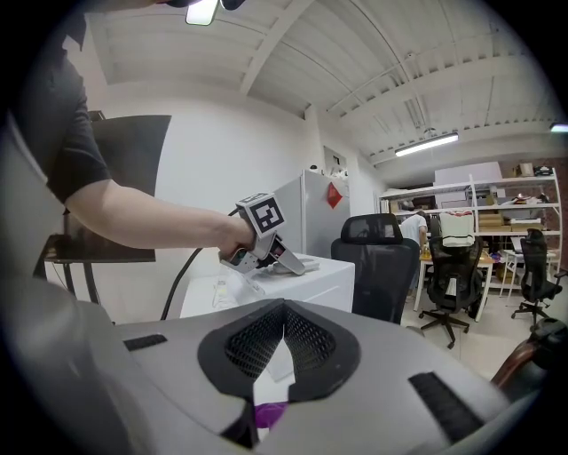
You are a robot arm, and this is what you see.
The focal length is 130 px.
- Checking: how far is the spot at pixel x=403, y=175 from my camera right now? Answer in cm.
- Maybe 258 centimetres.
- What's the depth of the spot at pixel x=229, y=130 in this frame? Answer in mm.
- I'd estimate 1089 millimetres.
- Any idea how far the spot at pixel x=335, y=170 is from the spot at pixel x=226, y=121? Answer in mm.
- Roughly 1371 millimetres.
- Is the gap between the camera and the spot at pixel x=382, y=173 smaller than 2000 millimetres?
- No.
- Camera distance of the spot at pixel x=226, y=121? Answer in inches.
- About 42 inches from the camera.
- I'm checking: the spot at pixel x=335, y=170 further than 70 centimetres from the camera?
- Yes.
